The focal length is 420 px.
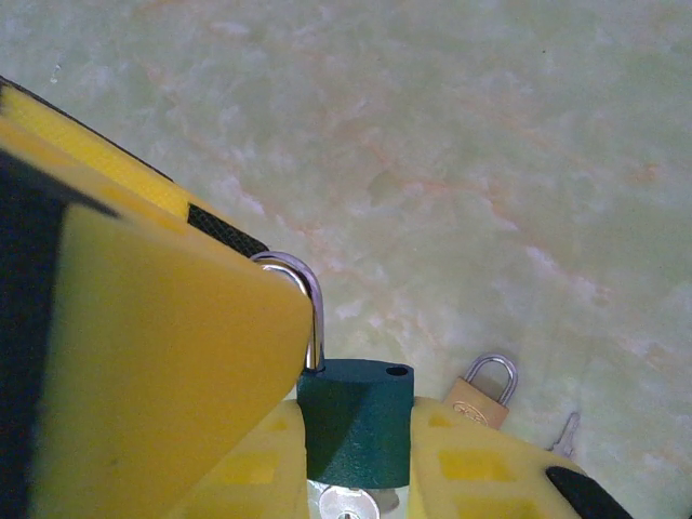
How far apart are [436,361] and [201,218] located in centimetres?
13.9

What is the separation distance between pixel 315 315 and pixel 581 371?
0.145 metres

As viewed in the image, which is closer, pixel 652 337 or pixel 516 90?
pixel 652 337

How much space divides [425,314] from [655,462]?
107mm

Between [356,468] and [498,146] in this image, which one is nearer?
[356,468]

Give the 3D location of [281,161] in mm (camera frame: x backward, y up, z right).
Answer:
(-240, 56, -38)

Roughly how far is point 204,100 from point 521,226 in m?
0.204

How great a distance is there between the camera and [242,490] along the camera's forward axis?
61 mm

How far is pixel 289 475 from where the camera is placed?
64 millimetres

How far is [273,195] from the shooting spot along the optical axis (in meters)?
0.238

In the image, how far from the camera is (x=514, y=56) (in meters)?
0.213

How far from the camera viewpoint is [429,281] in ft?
0.669

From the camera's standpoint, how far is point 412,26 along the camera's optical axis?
23.3 centimetres

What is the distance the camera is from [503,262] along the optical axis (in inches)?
7.71

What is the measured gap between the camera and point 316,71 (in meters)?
0.245

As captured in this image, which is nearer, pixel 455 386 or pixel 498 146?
pixel 455 386

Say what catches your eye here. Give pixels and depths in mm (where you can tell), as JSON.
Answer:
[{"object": "swung-open shackle", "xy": [317, 314]}, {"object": "key", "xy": [345, 504]}, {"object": "teal padlock", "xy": [356, 427], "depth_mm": 83}]

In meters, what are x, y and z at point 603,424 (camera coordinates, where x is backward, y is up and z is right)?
(-0.173, -0.068, 0.106)
